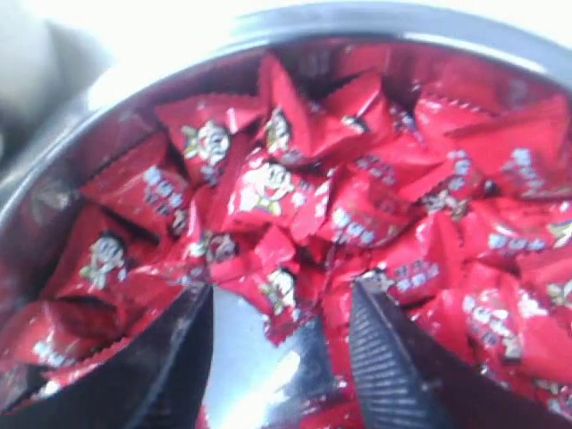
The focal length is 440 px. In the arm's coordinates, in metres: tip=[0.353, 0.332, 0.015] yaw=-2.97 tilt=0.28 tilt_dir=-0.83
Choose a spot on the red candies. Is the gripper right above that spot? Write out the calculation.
Red candies: pixel (267, 180)
Going straight down, the gripper lands at: (284, 306)
Offset right in the image ~ -0.007 m
Offset up in the image ~ 0.036 m
Image right, in the arm's axes = (cos(yaw), sin(yaw)) = (cos(-2.97), sin(-2.97)) = (-0.985, -0.171)
Image up, in the arm's axes = (-sin(yaw), cos(yaw)) = (0.171, -0.985)
Move = offset right * image right + offset up * image up = -0.007 * (-0.985, -0.171) + 0.036 * (0.171, -0.985) = (0.013, -0.034) m
Goal = tip + move = (0.353, 0.332) + (0.013, -0.034) = (0.366, 0.298) m
Distance to move = sqrt(0.013**2 + (-0.034)**2) = 0.036 m
Lined up (within 0.02 m)? 0.036 >= 0.02, so no
